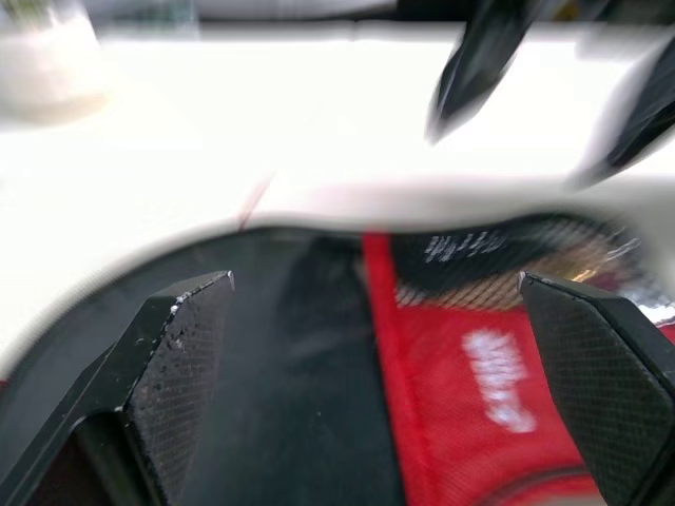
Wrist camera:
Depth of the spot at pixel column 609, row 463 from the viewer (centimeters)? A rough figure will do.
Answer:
7
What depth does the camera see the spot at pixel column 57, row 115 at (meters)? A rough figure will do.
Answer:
0.38
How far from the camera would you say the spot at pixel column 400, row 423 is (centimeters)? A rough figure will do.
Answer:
14
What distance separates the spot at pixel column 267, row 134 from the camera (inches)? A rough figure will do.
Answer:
13
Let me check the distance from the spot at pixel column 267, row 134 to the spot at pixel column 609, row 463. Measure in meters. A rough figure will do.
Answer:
0.31
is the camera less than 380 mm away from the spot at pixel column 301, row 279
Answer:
yes
